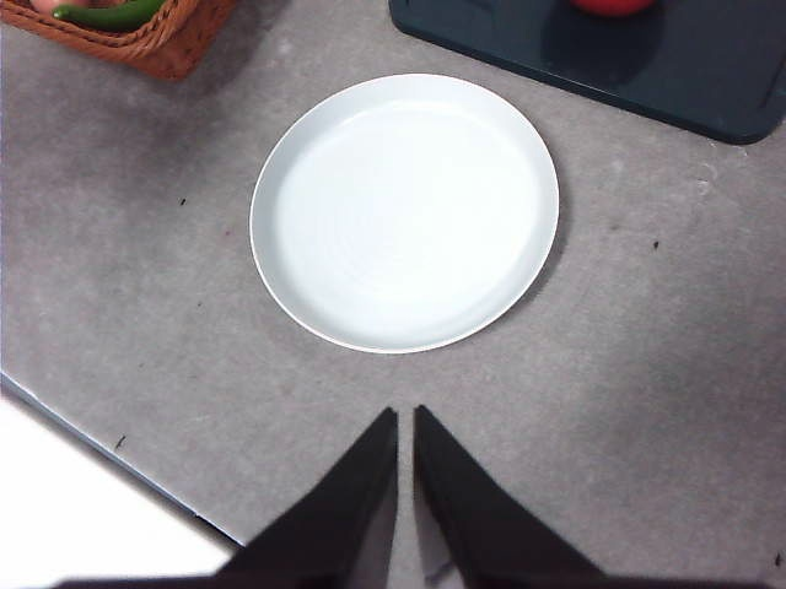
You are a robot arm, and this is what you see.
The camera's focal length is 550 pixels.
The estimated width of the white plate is 18cm.
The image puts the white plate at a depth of 35cm.
